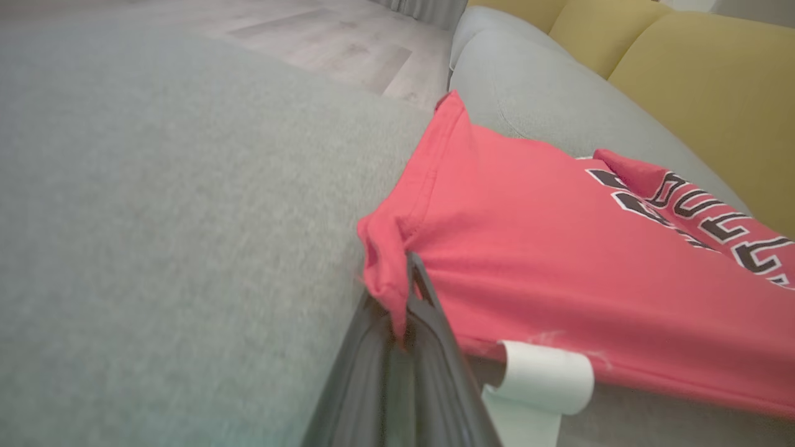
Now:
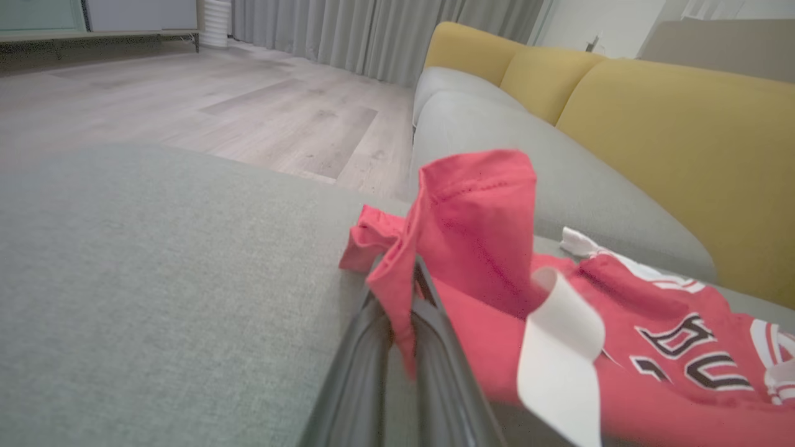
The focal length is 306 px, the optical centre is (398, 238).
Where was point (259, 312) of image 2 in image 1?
[318, 182]
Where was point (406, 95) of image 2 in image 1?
[444, 38]
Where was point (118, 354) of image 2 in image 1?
[169, 196]
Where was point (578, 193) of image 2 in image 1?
[633, 144]
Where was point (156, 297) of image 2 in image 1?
[207, 152]
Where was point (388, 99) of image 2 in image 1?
[424, 40]
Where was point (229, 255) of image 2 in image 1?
[281, 129]
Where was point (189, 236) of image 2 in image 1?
[238, 106]
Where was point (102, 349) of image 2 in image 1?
[152, 190]
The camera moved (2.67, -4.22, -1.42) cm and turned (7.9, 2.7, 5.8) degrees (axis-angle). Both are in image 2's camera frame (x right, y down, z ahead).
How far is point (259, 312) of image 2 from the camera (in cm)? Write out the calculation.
Same point in image 1: (318, 182)
Lens distortion: small
Corrected for the turn = (318, 182) rotated by (-7.9, -2.7, -5.8) degrees = (300, 233)
Disparity in y = 233 - 312 = -79 px
Pixels from centre = 233 - 238 = -5 px
Depth = (focal length * move down - pixels from centre * move ahead) / disparity = (306 * (-4.22) - (-5) * (-1.42)) / (-79) = (-1291.32 - 7.1) / (-79) = -1298.42 / (-79) = 16.4 cm
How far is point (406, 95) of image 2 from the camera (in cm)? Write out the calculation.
Same point in image 1: (444, 38)
Lens distortion: small
Corrected for the turn = (444, 38) rotated by (-7.9, -2.7, -5.8) degrees = (410, 92)
Disparity in x = 410 - 406 = 4 px, too small to triangulate
Estimated depth: about 282.9 cm
